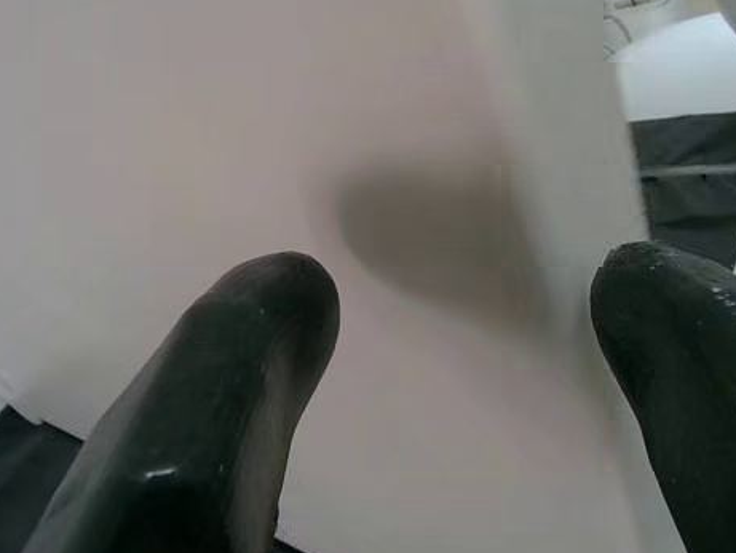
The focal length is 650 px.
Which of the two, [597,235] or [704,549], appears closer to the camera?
[704,549]

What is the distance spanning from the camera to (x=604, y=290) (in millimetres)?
98

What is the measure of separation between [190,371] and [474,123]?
0.155 feet

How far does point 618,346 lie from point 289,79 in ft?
0.21

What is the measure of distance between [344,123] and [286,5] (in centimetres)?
1.9

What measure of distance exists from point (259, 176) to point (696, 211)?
38.4 centimetres

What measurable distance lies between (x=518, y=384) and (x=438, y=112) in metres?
0.05

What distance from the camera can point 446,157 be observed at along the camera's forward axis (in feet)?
0.30

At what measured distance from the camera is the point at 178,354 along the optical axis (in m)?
0.07

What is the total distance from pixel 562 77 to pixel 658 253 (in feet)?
0.09

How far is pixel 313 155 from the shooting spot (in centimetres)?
10.5

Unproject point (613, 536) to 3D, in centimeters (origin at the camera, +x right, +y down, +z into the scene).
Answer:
(4.6, 4.8, 12.1)

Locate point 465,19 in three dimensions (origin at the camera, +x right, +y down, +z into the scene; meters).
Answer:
(0.012, -0.031, 0.076)

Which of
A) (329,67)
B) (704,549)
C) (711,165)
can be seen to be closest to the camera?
(704,549)

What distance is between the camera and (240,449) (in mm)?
62

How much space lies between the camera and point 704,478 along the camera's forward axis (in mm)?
68

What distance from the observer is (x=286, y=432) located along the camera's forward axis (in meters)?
0.08

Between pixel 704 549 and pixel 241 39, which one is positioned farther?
pixel 241 39

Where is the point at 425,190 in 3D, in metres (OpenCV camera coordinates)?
(0.009, -0.013, 0.097)

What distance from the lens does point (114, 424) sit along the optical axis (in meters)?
0.06

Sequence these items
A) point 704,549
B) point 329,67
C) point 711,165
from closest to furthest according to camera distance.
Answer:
point 704,549
point 329,67
point 711,165

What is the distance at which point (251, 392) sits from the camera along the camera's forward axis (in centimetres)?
6.7

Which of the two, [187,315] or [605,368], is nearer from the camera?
[187,315]
